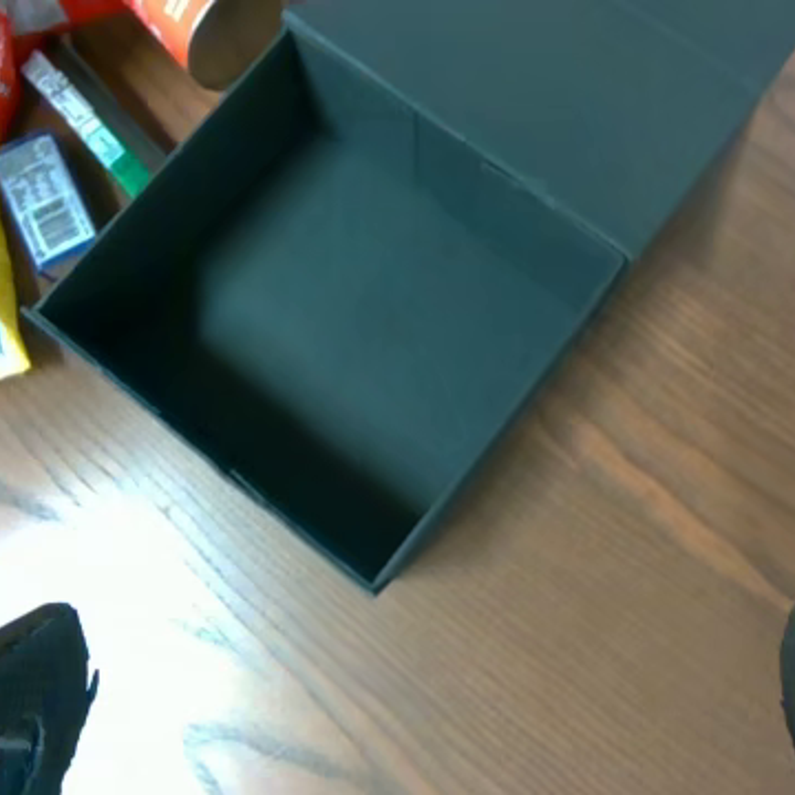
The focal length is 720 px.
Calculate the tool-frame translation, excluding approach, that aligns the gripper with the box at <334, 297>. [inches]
Go 2.0 inches left and 1.7 inches down.
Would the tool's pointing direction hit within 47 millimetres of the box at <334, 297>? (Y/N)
N
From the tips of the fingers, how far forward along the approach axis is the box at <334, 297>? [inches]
About 12.0 inches along the axis.
